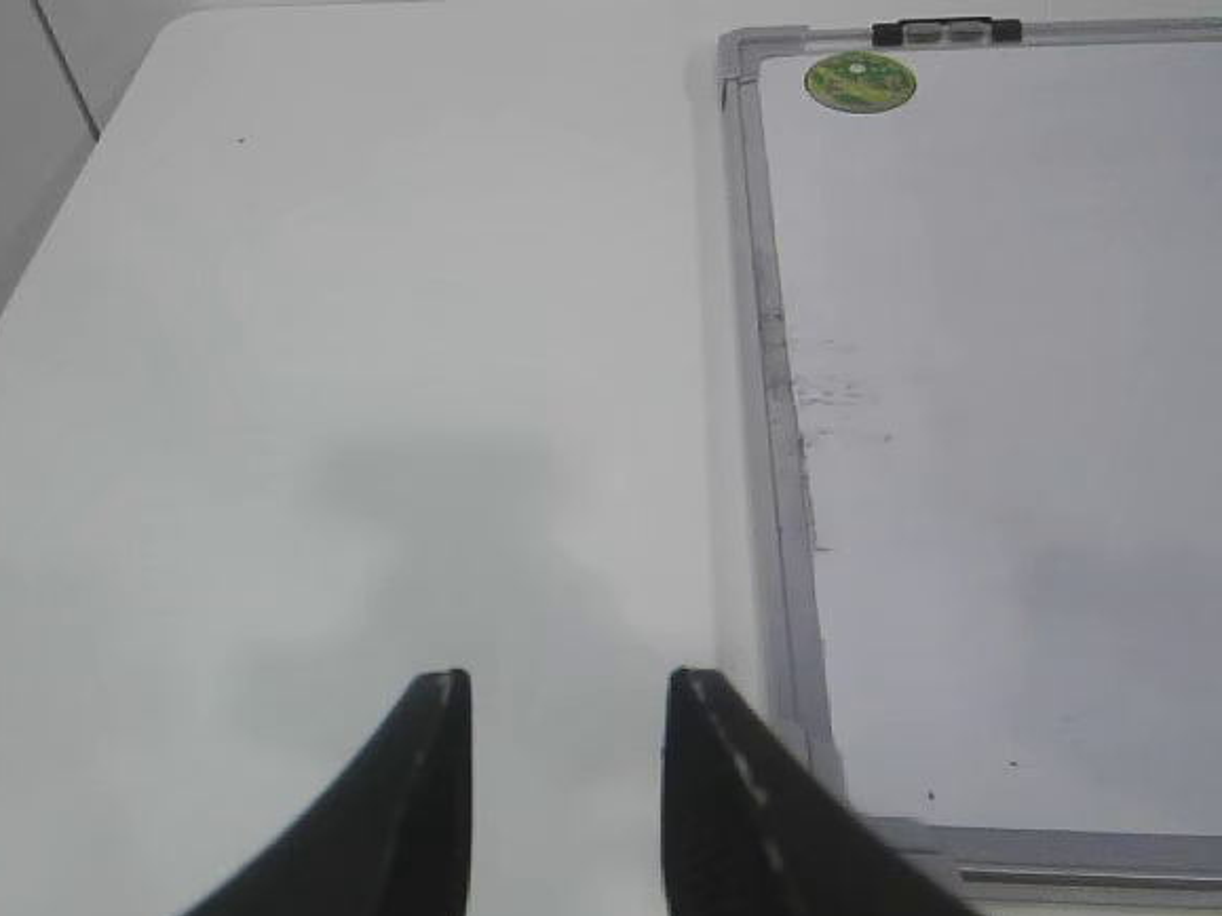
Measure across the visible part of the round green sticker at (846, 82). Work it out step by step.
Actual size ≈ 5.4 cm
Endpoints: (807, 82), (914, 82)
Size in pixels = 914 − 807 = 107 px
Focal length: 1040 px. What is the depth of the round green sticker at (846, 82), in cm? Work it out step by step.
Depth = focal length × actual size ÷ size in pixels = 1040 × 5.4 ÷ 107 = 52.5 cm
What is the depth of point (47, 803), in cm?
33.3
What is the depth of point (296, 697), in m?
0.35
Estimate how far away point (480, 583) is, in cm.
37.2
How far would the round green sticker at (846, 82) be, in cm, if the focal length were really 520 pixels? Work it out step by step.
Depth = focal length × actual size ÷ size in pixels = 520 × 5.4 ÷ 107 = 26.2 cm
